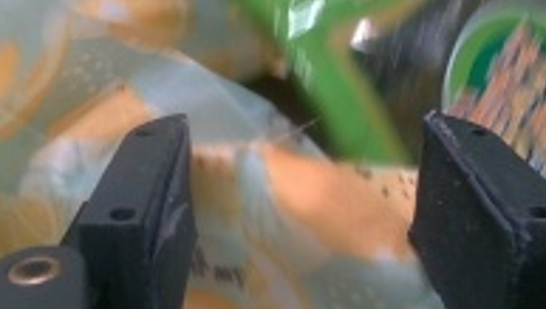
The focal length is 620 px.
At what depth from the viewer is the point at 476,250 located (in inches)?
3.20

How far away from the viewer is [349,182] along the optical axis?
10.5 centimetres

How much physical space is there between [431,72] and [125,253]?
0.322ft

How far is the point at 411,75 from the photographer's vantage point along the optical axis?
145 millimetres

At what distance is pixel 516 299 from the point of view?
0.243 feet

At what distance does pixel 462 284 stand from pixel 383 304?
0.056 feet

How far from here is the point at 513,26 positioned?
0.154 meters

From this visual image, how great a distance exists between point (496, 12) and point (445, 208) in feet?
0.267

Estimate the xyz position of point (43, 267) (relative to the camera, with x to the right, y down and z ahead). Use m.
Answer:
(-0.025, 0.013, 0.068)

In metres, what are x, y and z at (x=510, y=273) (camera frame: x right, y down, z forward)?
(0.028, 0.014, 0.073)

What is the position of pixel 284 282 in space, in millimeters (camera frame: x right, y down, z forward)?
(2, 22, 109)

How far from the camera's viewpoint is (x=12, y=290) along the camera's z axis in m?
0.064

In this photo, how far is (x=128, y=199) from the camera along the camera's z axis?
7.6 cm

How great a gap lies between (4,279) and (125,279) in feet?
0.044

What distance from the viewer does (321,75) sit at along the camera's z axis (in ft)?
0.453

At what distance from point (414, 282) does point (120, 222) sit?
0.050 meters

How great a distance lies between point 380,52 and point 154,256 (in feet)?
0.284

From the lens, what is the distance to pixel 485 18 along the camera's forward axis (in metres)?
0.152
